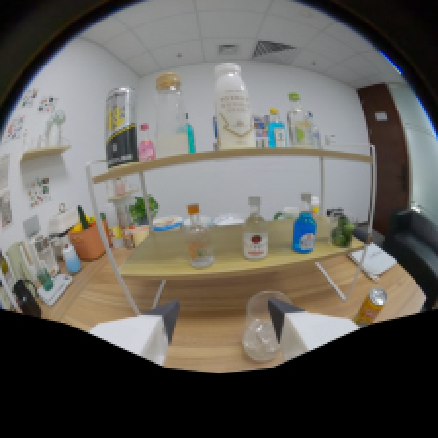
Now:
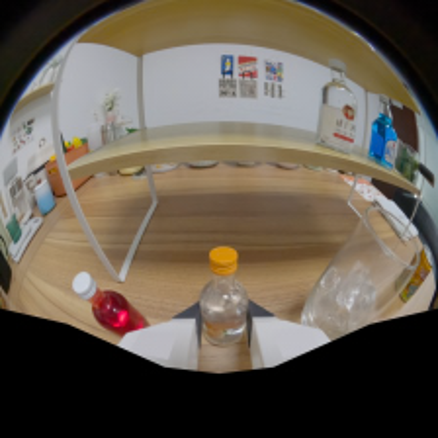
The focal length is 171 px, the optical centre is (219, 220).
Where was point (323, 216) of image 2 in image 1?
[286, 279]
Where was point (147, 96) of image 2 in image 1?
hidden
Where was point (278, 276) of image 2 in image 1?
[240, 324]
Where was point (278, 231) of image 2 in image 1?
[246, 296]
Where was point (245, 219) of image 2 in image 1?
[225, 289]
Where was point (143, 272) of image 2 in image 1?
hidden
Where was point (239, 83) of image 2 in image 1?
hidden
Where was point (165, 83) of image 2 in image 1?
hidden
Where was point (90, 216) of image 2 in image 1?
[118, 283]
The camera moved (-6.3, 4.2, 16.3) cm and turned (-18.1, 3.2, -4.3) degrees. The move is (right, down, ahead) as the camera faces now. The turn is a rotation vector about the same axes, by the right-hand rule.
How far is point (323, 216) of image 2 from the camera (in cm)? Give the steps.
Match in image 1: (286, 279)
Lens distortion: too large to triangulate
Depth by eye ≈ 30.7 cm
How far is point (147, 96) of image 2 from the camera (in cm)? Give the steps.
Match in image 1: hidden, so can't triangulate
Depth by eye ≈ 138.4 cm
